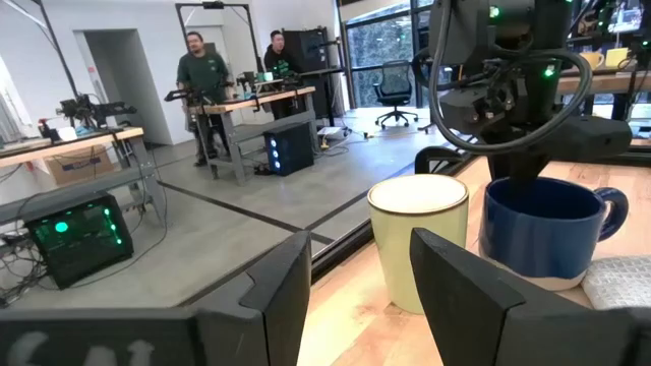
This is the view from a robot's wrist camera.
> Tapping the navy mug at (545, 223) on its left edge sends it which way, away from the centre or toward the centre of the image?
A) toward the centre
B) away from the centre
B
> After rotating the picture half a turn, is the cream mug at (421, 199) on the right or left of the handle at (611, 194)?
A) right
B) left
A
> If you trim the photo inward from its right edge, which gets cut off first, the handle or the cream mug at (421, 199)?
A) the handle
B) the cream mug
A
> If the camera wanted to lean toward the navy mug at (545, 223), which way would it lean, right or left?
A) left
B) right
B
